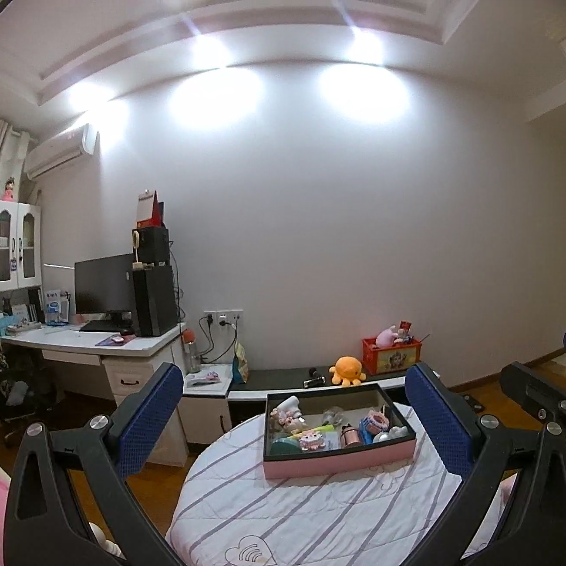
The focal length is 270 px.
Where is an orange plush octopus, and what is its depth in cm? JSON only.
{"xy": [345, 370], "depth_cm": 134.3}
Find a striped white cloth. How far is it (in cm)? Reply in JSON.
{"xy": [298, 510], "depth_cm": 30.7}
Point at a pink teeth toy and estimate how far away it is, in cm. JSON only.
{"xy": [312, 441], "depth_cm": 41.5}
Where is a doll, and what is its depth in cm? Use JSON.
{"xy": [286, 418], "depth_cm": 52.6}
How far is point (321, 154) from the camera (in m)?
1.525
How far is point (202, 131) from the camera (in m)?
1.484
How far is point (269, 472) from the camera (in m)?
0.384
